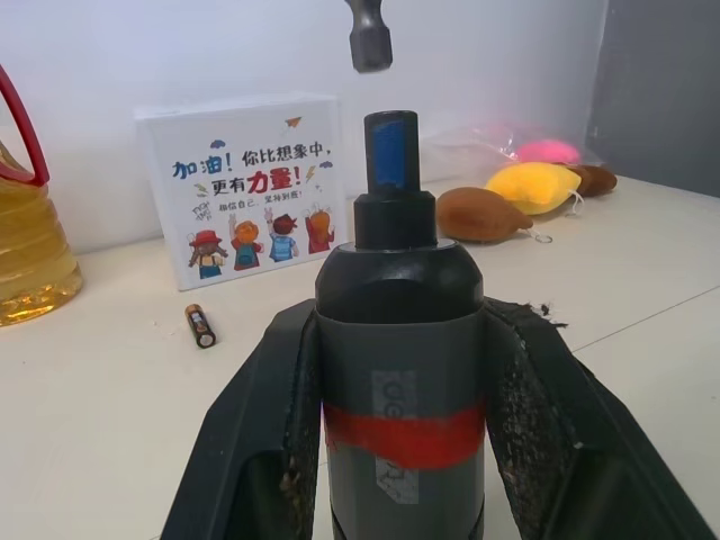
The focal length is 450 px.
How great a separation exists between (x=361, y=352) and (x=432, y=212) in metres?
0.031

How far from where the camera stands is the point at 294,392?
67mm

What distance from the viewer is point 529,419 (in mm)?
68

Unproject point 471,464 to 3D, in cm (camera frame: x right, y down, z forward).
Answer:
(2.2, 3.9, 8.9)

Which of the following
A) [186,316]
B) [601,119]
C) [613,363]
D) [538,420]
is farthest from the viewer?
[601,119]

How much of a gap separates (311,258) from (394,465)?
0.363m

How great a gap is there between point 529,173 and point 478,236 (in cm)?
11.5

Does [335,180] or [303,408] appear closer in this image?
[303,408]

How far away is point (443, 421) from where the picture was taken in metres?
0.082

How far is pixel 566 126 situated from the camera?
2.447ft

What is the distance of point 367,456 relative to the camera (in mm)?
86

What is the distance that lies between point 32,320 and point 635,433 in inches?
17.35

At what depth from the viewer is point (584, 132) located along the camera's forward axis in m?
0.767

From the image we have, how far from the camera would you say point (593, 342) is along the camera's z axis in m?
0.294

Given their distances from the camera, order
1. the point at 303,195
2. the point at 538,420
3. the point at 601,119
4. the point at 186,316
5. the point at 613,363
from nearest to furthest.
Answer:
1. the point at 538,420
2. the point at 613,363
3. the point at 186,316
4. the point at 303,195
5. the point at 601,119

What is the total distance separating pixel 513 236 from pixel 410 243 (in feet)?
1.342

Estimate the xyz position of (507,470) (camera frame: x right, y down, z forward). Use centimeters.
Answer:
(2.6, 3.5, 7.8)

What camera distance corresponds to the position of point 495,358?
0.083 m

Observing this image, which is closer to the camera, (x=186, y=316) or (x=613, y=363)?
(x=613, y=363)

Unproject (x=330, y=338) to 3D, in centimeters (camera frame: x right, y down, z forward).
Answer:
(-0.6, 1.2, 8.5)

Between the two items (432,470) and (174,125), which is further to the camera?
(174,125)

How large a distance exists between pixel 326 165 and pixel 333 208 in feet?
0.139

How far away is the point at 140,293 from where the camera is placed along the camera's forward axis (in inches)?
15.78
